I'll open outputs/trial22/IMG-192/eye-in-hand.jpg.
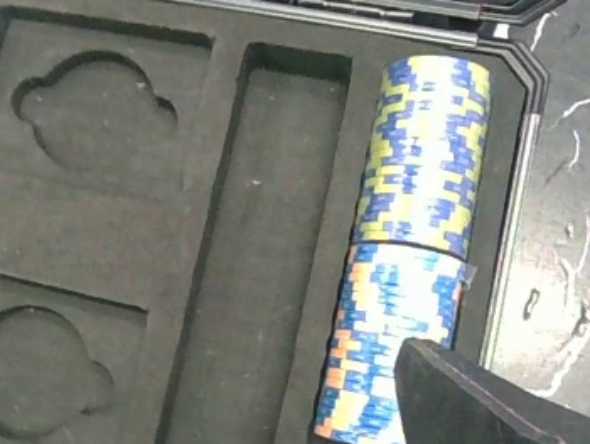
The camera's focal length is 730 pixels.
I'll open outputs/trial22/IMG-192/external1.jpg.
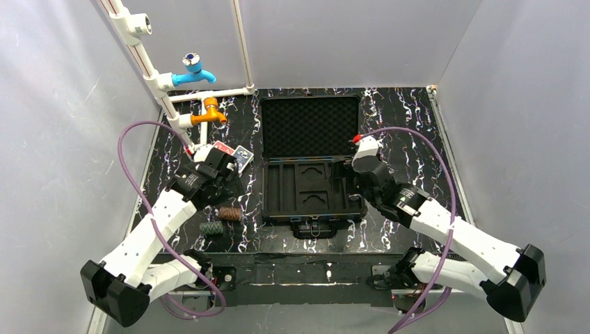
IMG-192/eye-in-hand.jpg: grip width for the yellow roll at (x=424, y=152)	0.037 m
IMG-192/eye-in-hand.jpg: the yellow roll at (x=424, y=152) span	0.065 m
